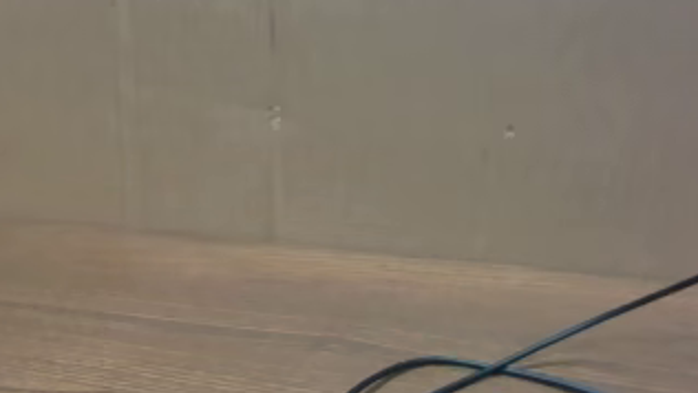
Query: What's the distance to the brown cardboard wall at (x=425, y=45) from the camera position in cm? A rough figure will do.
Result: 60
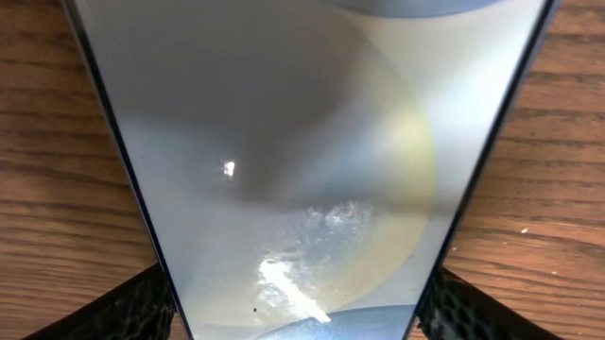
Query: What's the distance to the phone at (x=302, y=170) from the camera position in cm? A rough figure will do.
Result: 7
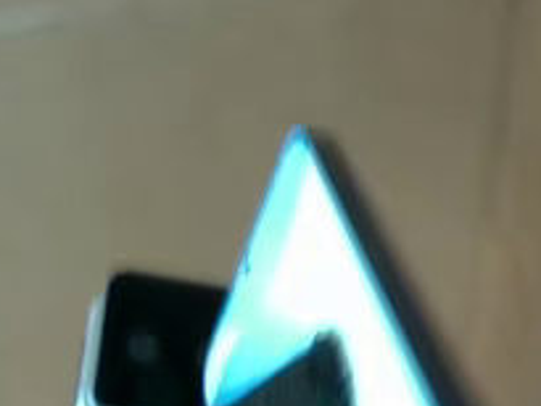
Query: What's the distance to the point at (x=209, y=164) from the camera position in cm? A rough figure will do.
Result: 52
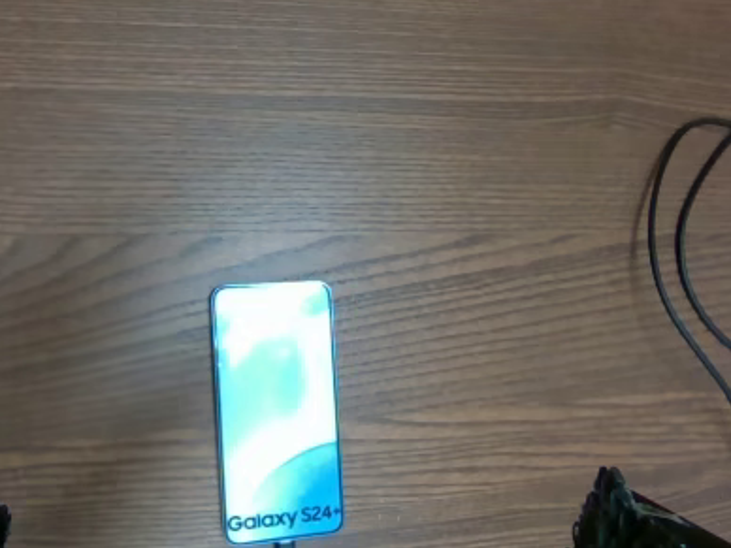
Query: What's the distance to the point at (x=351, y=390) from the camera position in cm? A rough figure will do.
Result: 40
